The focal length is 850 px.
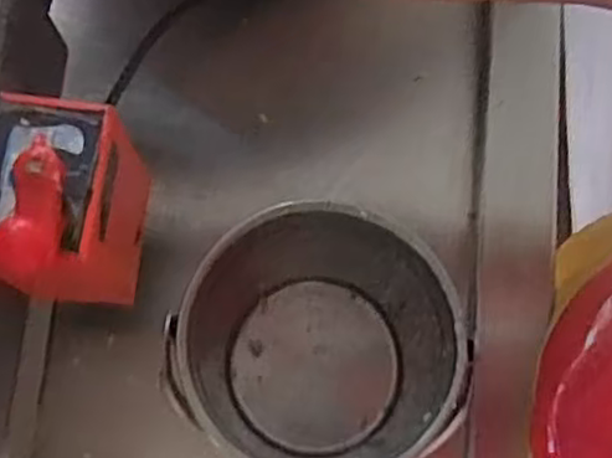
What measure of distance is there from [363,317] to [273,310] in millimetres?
57

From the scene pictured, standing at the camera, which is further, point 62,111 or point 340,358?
point 340,358

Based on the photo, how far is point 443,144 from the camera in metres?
0.590

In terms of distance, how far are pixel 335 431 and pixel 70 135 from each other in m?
0.252

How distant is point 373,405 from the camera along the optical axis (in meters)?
0.536

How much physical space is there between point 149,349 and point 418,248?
21.4 centimetres

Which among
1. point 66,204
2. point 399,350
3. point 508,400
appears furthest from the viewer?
point 508,400

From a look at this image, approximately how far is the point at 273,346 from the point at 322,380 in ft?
0.121

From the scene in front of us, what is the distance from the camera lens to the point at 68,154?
388 millimetres

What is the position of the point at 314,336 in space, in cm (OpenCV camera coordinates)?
(0.6, 6.8, 54.6)

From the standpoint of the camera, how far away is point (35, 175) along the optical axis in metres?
0.365

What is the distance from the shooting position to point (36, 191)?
0.367 meters

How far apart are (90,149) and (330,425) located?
0.240 meters

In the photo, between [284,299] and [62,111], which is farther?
[284,299]

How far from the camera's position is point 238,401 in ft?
1.737

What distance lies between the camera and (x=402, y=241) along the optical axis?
426 millimetres

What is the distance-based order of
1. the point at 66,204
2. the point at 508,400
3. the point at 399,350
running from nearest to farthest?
the point at 66,204 → the point at 399,350 → the point at 508,400

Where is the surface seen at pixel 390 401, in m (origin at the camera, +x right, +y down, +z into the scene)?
(0.052, 0.105, 0.530)

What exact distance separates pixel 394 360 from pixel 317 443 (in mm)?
69

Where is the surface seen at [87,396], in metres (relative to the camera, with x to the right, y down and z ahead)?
(-0.136, 0.104, 0.538)

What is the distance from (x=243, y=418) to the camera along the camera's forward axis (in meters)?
0.527

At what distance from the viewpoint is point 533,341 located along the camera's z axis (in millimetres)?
715

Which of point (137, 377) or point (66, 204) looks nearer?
point (66, 204)
